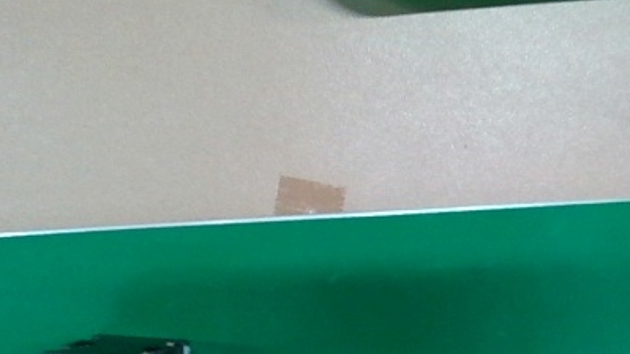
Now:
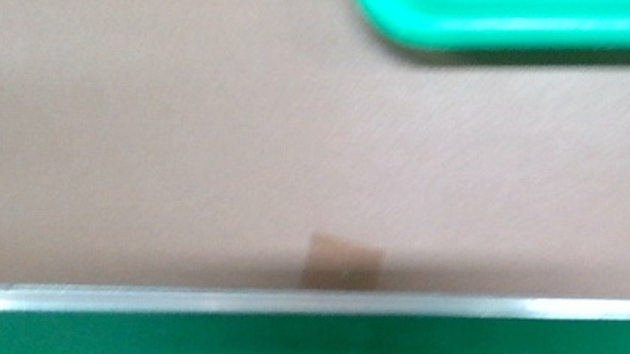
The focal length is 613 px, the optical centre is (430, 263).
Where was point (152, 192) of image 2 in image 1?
[132, 148]
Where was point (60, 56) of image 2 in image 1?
[40, 29]
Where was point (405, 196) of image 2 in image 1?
[363, 135]
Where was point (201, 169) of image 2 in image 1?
[175, 124]
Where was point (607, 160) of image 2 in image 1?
[547, 87]
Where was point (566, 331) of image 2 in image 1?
[499, 222]
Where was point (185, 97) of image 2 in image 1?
[156, 58]
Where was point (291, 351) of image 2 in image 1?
[253, 259]
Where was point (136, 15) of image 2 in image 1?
out of view
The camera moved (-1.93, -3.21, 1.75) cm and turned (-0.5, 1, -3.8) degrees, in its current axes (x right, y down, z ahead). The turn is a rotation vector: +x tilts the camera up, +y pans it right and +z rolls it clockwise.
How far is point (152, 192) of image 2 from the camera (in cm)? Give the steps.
Match in image 1: (132, 148)
Lens distortion: small
With the camera's turn undone = (132, 148) rotated by (0.5, -1, 3.8) degrees = (127, 121)
Disparity in y = 121 - 192 = -71 px
Pixels from centre = 121 - 263 = -142 px
Depth = (focal length × move down - pixels from centre × move ahead) / disparity = (613 × (-3.21) - (-142) × 1.75) / (-71) = (-1967.73 - (-248.5)) / (-71) = -1719.23 / (-71) = 24.2 cm
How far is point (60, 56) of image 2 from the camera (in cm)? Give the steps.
Match in image 1: (40, 29)
Lens distortion: small
With the camera's turn undone = (40, 29) rotated by (0.5, -1, 3.8) degrees = (40, -6)
Disparity in y = -6 - 56 = -62 px
Pixels from centre = -6 - 263 = -269 px
Depth = (focal length × move down - pixels from centre × move ahead) / disparity = (613 × (-3.21) - (-269) × 1.75) / (-62) = (-1967.73 - (-470.75)) / (-62) = -1496.98 / (-62) = 24.1 cm
